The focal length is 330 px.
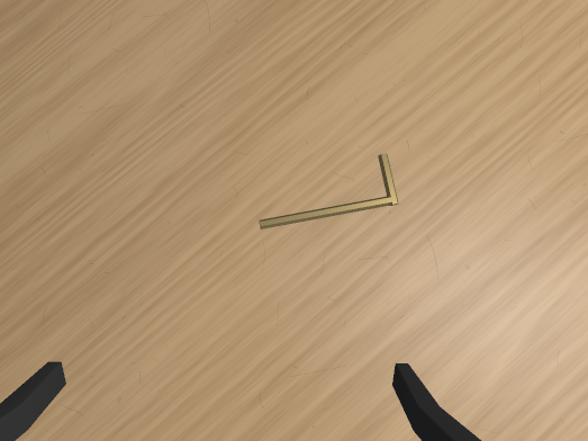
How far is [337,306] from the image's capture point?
0.203m

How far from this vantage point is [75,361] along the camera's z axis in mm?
196

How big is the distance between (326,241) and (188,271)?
0.295 feet

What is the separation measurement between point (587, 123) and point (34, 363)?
38.2 centimetres

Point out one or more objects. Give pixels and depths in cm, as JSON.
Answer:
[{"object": "hex key", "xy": [345, 207], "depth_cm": 20.7}]

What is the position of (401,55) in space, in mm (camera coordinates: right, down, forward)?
(71, -109, 230)

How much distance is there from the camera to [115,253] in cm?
20.7

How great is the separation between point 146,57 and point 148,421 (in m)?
0.237

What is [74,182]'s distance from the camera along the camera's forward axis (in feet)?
0.703

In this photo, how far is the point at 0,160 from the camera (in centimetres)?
21.6

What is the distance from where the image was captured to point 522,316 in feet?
0.666

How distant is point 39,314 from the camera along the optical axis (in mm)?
200

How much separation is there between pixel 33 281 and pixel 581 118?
1.204 ft

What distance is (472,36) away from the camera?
23.2 cm

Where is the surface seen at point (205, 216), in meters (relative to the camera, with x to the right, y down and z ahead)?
(-0.058, -0.002, 0.211)
